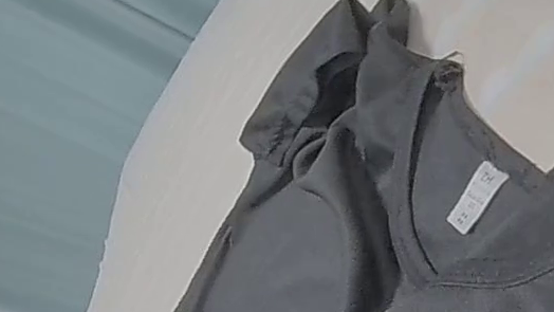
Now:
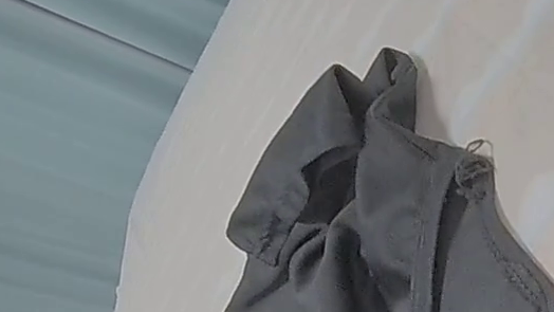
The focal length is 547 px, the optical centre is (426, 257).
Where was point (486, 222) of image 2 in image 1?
[456, 106]
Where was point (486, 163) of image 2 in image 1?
[458, 67]
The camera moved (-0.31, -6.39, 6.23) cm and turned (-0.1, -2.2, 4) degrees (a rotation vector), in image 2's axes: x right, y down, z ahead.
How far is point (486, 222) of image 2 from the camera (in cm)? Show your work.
Match in image 1: (456, 106)
Lens distortion: small
Corrected for the turn = (456, 106) rotated by (0.1, 2.2, -4) degrees = (466, 102)
Shift in y = 102 − 222 = -120 px
Pixels from centre = 102 − 257 = -155 px
Depth = (focal length × move down − pixels from centre × move ahead) / shift = (547 × (-6.39) − (-155) × 6.23) / (-120) = (-3495.33 − (-965.65)) / (-120) = -2529.68 / (-120) = 21.1 cm
